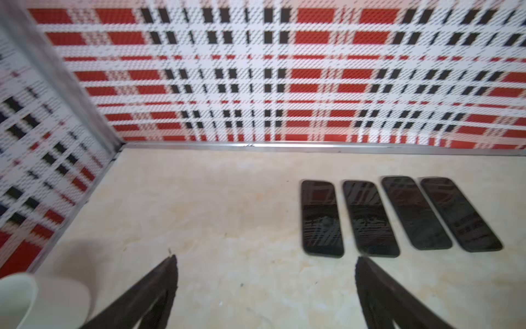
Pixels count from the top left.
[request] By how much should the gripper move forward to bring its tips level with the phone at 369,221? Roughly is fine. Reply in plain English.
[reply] In the pointing direction, the distance still to close between the jaws and the phone at 369,221 is 8in.
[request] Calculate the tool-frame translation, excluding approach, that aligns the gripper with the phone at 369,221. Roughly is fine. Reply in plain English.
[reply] The sideways and vertical offset from the gripper's axis to the phone at 369,221 is 8in to the right and 7in down.
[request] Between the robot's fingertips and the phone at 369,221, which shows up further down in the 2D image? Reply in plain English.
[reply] The robot's fingertips are further down in the 2D image.
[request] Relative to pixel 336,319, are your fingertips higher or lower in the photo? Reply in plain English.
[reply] The fingertips are higher in the photo.
